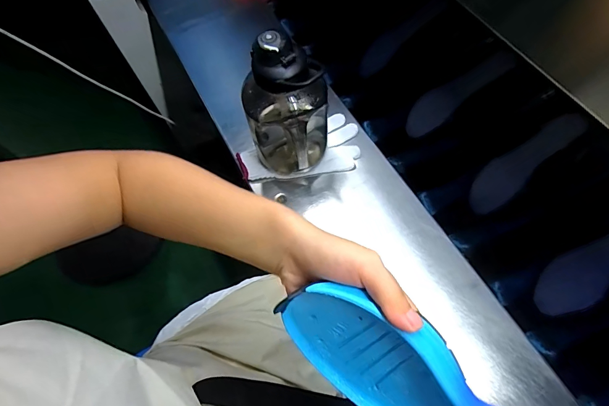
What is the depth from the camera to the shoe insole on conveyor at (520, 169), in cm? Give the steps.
Opposite edges: (472, 210), (577, 114)
True size across the view ≈ 24.7 cm
Size in the image = √((577 − 472)² + (210 − 114)²) = 142 px
Focal length ≈ 360 px
Depth = focal length × true size / size in the image = 360 × 24.7 / 142 = 62.6 cm
